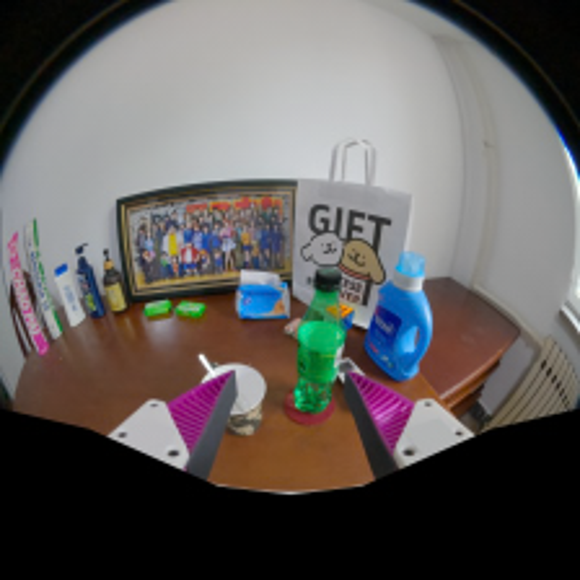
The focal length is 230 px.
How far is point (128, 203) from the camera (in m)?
0.531
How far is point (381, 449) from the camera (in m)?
0.070
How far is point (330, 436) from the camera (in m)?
0.305
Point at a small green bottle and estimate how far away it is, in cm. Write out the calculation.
Location: (322, 330)
Edges: (297, 334), (343, 345)
Apparent span = √((343 − 297)² + (345 − 334)²) = 47 px
Physical span ≈ 5.8 cm
Depth = focal length × physical span ÷ apparent span = 230 × 5.8 ÷ 47 = 28.4 cm
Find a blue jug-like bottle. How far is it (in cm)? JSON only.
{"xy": [400, 332], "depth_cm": 38.4}
